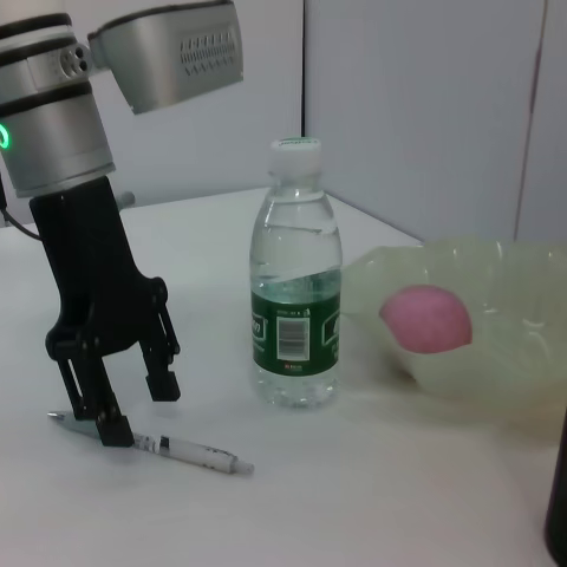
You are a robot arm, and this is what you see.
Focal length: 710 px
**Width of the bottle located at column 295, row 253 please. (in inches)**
2.3 inches

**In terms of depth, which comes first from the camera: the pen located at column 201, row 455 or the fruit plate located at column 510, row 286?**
The pen

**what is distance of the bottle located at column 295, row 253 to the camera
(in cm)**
44.4 centimeters

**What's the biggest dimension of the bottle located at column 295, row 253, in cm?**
18.2 centimeters

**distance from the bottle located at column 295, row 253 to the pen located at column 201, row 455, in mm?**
140 millimeters

